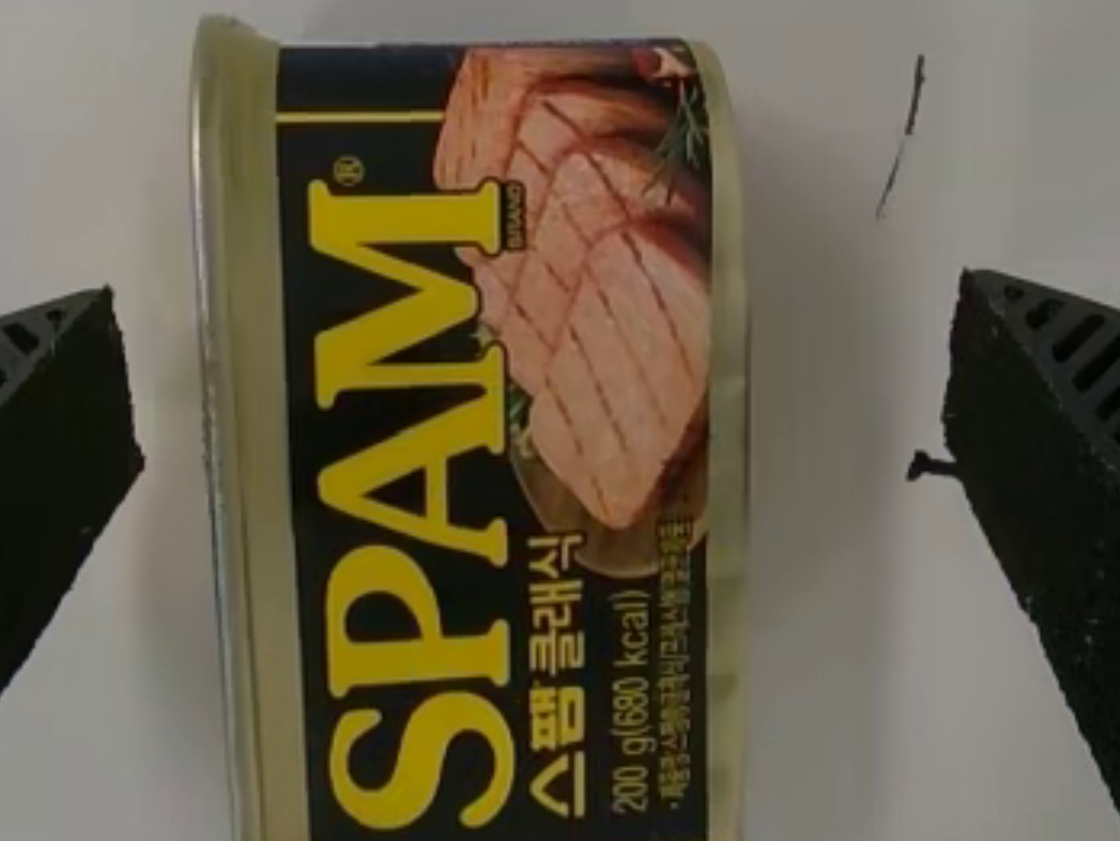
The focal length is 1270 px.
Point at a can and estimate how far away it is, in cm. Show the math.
Location: (470, 251)
Edges: (212, 503), (747, 478)
Apparent size = sqrt((747 - 212)^2 + (503 - 478)^2) = 536 px
Physical size: about 5.1 cm
Depth = focal length * physical size / apparent size = 1270 * 5.1 / 536 = 12.1 cm
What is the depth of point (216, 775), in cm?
17.6
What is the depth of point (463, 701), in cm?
12.2
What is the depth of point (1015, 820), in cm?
19.0
